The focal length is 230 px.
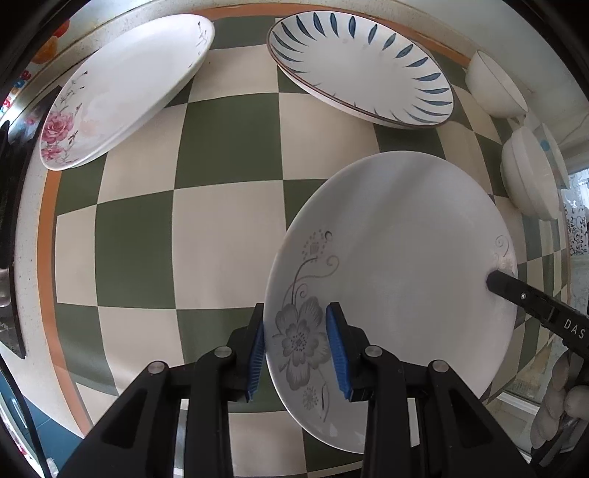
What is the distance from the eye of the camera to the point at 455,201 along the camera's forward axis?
0.135 m

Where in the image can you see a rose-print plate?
(121,92)

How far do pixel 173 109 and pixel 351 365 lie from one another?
221 mm

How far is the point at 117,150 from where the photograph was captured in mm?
141

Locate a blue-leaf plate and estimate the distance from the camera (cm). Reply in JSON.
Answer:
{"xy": [360, 70], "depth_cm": 16.5}

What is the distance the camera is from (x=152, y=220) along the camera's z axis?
139 millimetres

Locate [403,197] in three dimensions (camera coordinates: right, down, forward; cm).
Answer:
(7.2, -3.5, 13.6)

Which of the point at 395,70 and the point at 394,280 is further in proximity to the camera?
the point at 395,70

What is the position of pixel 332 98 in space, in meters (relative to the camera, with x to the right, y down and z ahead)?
(0.025, -0.106, 0.131)

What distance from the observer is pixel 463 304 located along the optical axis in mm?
146

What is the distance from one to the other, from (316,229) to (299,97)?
0.121 m

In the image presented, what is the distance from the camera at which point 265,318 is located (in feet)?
0.333

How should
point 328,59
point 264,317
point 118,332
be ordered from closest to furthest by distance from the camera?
point 264,317 → point 118,332 → point 328,59

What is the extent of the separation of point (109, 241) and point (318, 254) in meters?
0.163

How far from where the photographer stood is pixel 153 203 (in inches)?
5.52

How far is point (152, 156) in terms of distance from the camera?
0.143m

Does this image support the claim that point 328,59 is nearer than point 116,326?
No

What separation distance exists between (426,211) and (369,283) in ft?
0.223

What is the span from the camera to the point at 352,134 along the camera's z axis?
0.156 m
